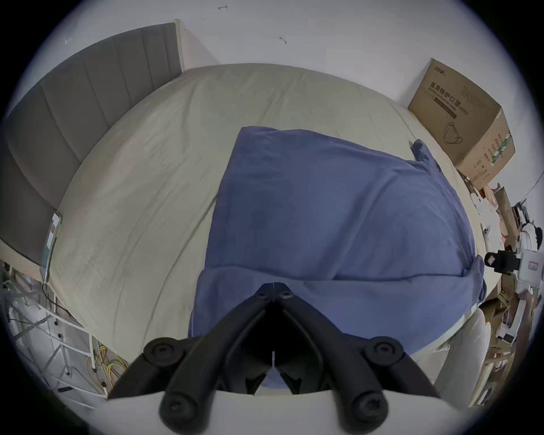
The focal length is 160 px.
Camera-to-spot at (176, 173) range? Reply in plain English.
Depth: 0.208 meters.
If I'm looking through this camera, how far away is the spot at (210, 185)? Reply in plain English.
The spot at (210, 185) sits about 0.202 meters away.
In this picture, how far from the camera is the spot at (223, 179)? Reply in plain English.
Roughly 0.208 meters from the viewpoint.
